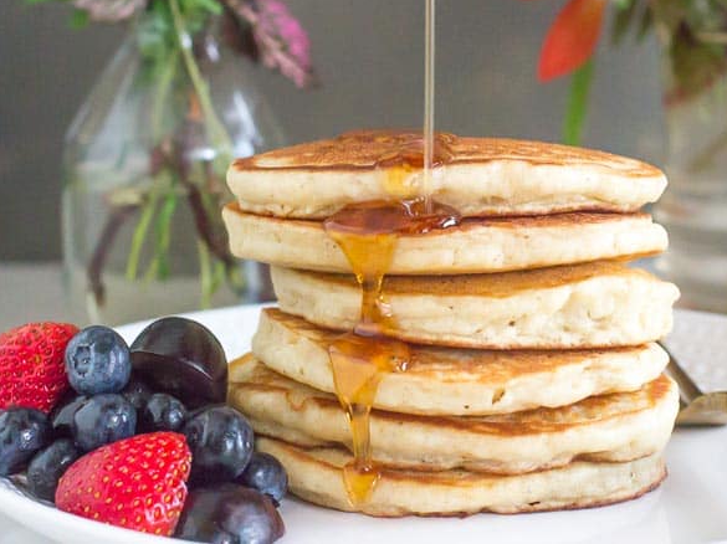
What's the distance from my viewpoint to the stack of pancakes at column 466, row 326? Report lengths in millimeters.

481 millimeters

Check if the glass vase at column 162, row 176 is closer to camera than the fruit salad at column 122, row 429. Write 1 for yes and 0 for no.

0

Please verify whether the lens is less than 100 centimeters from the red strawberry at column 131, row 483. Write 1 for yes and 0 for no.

1

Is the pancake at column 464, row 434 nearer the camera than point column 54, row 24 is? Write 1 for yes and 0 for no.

1

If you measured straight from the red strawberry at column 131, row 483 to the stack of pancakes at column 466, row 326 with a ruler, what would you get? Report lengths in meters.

0.088 meters

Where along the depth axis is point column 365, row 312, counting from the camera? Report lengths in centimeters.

48.3 centimeters

